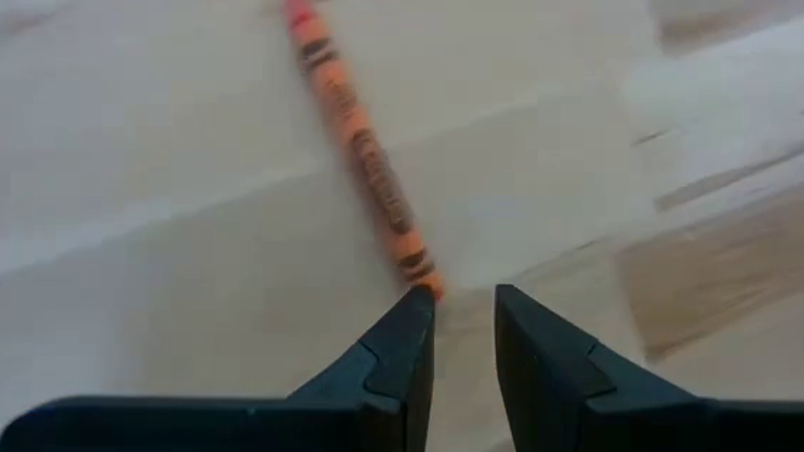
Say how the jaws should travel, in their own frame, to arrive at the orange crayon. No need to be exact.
I'd say 3 centimeters to the left, 3 centimeters up and 3 centimeters forward.

